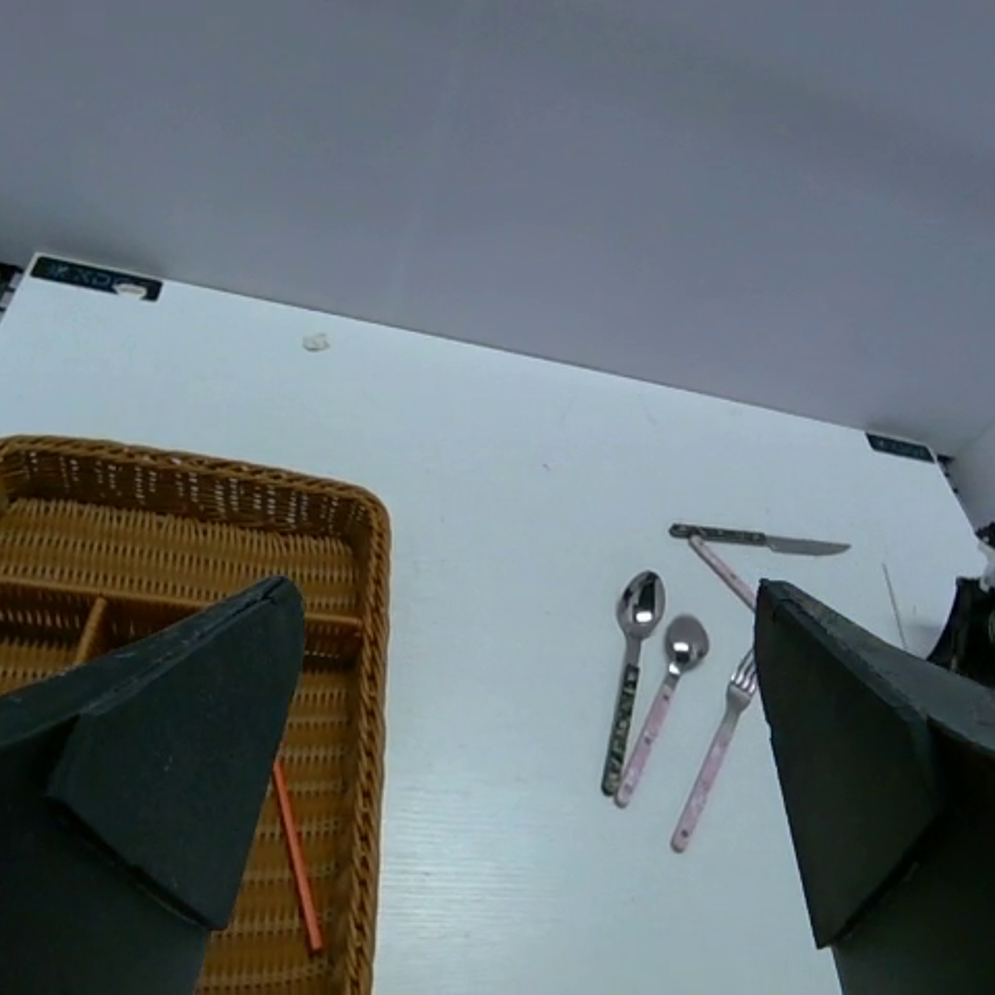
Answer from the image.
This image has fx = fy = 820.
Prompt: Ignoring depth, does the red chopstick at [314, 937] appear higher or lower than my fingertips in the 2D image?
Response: Lower

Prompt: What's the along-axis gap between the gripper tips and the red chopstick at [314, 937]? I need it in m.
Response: 0.024 meters

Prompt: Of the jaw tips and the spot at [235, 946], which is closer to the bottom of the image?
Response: The spot at [235, 946]

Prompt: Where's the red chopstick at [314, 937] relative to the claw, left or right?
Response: Left

